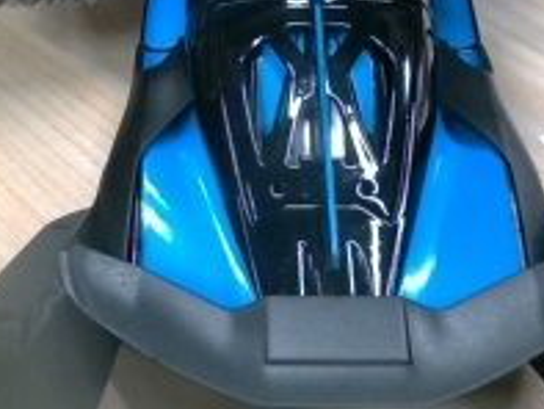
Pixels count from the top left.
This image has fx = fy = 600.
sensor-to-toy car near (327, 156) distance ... 8 cm
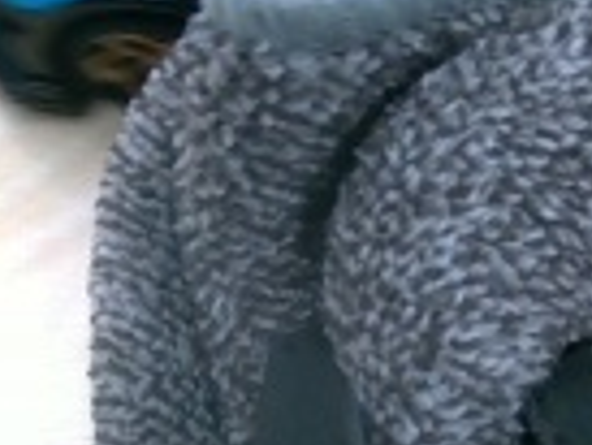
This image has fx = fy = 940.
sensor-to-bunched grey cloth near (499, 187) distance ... 8 cm
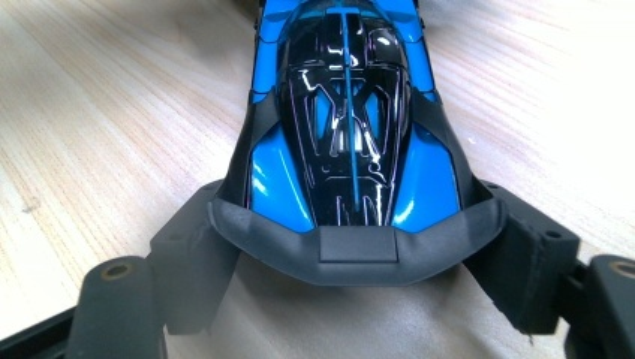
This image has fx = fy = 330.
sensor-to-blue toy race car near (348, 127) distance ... 8 cm
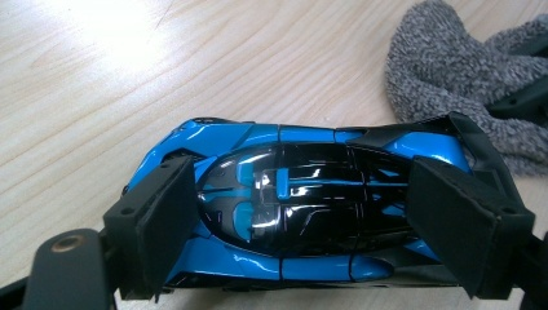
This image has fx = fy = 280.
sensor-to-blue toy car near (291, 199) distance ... 10 cm
